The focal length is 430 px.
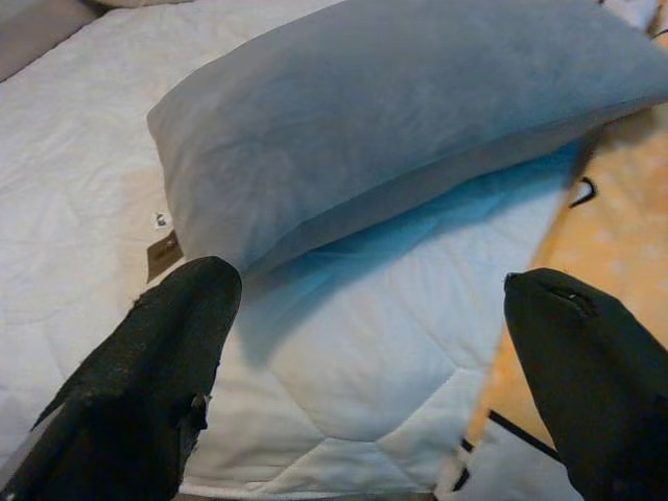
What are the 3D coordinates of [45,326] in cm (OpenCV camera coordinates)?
(-25.4, 6.0, 36.4)

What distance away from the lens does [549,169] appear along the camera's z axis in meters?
0.38

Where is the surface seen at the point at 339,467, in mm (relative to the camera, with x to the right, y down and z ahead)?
(0, 157, 316)

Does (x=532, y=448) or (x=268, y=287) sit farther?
(x=268, y=287)

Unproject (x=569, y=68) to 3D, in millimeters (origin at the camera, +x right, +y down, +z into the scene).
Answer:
(168, -138, 310)

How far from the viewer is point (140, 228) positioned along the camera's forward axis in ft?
1.42

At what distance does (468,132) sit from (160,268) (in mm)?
273

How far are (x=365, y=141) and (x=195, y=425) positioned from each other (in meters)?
0.23

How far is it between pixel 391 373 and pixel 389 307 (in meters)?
0.05

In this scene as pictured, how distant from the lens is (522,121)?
30.8 centimetres

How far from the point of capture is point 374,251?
356 millimetres

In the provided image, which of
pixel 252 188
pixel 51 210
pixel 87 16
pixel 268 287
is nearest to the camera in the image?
pixel 252 188

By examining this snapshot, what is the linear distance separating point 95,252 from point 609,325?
450 mm

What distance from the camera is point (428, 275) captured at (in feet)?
1.11

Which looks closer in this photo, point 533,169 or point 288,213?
point 288,213

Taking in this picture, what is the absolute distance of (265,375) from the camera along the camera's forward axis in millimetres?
315

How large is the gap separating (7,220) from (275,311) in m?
0.36

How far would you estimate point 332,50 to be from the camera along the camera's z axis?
0.29 meters

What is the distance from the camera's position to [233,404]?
1.021 ft

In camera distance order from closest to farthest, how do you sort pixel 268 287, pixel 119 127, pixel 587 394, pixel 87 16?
pixel 587 394 → pixel 268 287 → pixel 119 127 → pixel 87 16

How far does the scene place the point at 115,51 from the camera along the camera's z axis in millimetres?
851

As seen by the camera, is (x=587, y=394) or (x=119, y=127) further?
(x=119, y=127)

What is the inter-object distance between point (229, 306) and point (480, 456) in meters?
0.26
